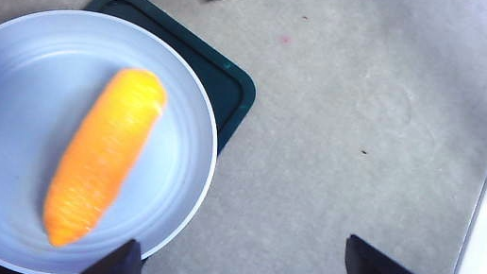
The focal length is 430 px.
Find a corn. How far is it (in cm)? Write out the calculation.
Position in the image: (107, 156)
Edge pixels: (52, 244), (147, 71)
Span in the image = √((147 − 52)² + (244 − 71)²) = 197 px
Actual span ≈ 14.6 cm
Distance from the camera = focal length × actual span / span in the image = 430 × 14.6 / 197 = 31.9 cm
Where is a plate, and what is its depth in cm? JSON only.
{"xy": [2, 89], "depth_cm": 33.0}
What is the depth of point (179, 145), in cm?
35.7
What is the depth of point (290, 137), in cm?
39.9
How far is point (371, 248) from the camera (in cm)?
11.2
